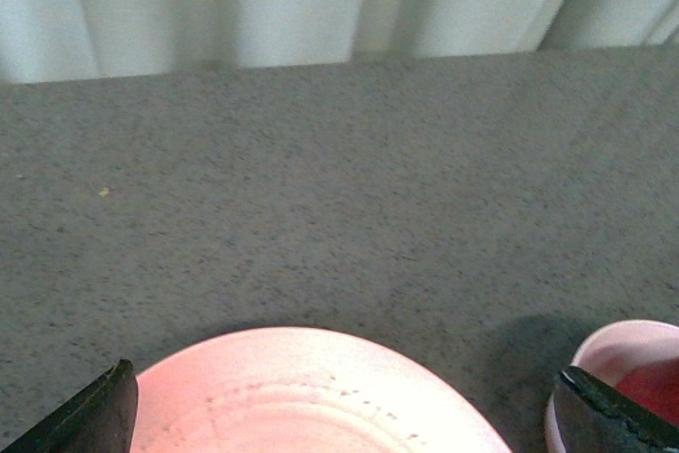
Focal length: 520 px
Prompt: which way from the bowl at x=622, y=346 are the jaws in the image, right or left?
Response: left

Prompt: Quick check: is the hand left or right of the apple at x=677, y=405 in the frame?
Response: left

